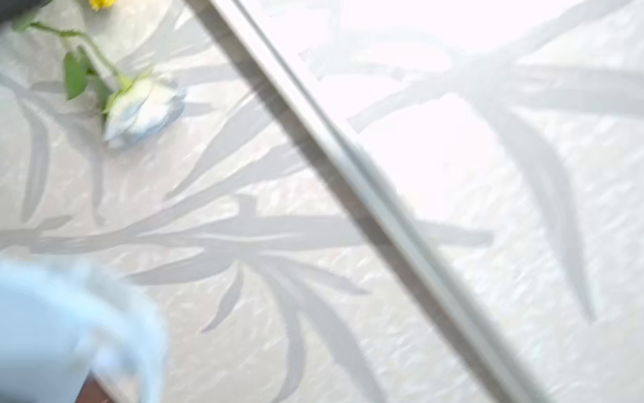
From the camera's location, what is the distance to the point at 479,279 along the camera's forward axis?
1.935 feet

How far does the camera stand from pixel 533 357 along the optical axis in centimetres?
62.2

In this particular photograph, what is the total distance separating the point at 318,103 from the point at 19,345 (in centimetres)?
37.8

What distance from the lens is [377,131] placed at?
0.527m

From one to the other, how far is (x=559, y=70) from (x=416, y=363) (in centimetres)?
32.1

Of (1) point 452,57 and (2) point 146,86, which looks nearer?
(2) point 146,86

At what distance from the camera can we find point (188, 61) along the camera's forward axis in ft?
1.572

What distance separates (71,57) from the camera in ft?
1.301

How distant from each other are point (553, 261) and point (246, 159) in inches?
13.03

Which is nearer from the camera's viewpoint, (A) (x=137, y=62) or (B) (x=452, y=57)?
(A) (x=137, y=62)

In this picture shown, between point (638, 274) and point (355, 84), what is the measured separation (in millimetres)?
338

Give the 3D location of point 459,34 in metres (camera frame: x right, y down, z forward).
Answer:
(0.120, -0.148, 0.507)

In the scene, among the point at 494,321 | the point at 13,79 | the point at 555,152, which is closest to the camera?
the point at 13,79

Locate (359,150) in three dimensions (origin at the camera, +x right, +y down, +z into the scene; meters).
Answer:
(0.030, -0.047, 0.498)

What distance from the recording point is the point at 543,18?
0.512m

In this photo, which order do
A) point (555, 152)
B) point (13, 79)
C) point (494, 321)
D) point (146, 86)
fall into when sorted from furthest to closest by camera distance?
point (494, 321)
point (555, 152)
point (13, 79)
point (146, 86)

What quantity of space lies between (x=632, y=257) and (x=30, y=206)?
0.646m

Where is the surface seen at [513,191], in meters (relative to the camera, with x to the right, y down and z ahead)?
(0.179, -0.010, 0.562)

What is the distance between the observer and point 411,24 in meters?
0.498

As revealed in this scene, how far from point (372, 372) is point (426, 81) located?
0.317 metres

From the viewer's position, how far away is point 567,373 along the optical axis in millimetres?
631

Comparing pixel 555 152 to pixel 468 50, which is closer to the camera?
pixel 468 50

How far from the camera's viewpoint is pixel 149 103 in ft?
1.355
